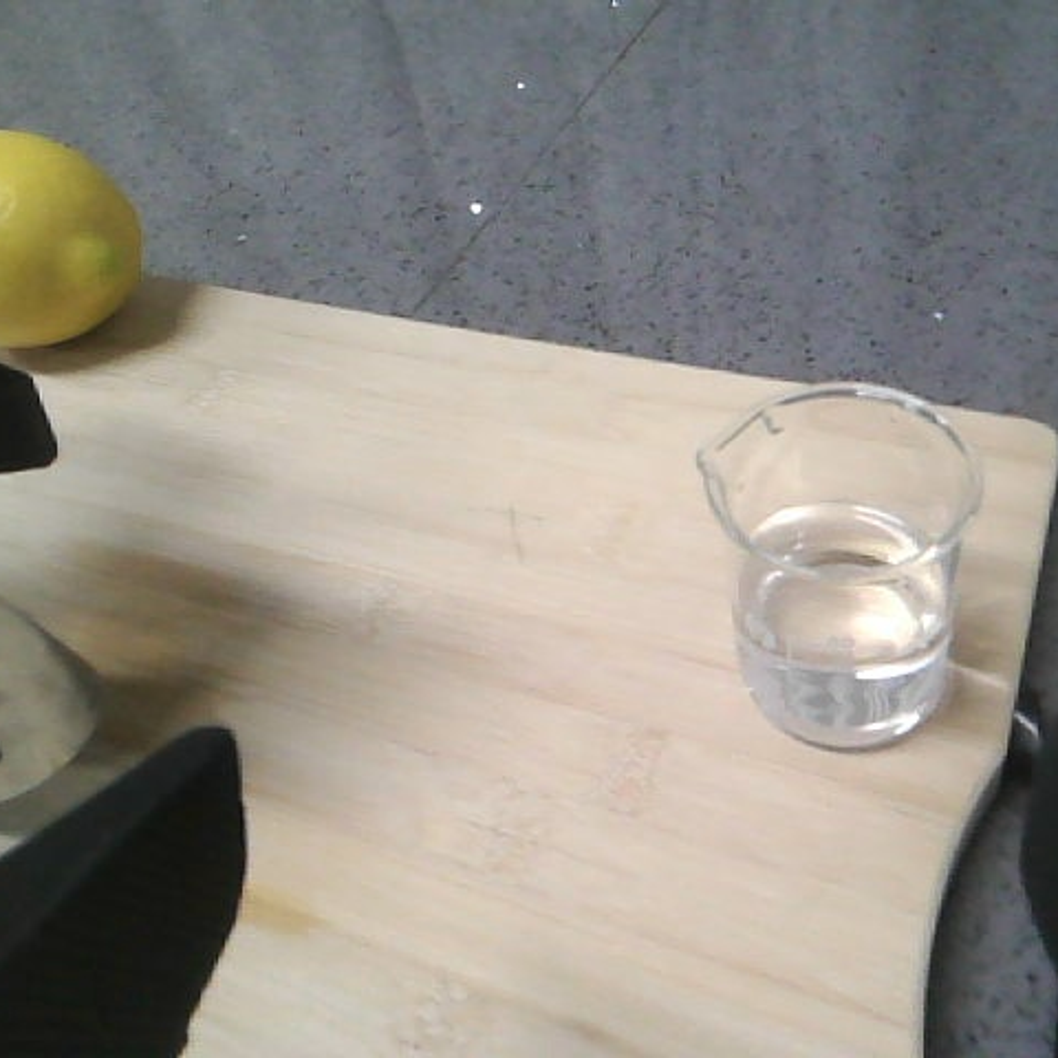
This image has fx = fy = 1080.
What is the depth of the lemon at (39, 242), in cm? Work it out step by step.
Real span ≈ 6.1 cm
Endpoints: (39, 137), (39, 344)
Apparent span = 344 − 137 = 207 px
Distance from the camera = focal length × real span / apparent span = 1080 × 6.1 / 207 = 31.8 cm
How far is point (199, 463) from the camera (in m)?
0.30
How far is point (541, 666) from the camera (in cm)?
24.4
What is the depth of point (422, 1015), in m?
0.19
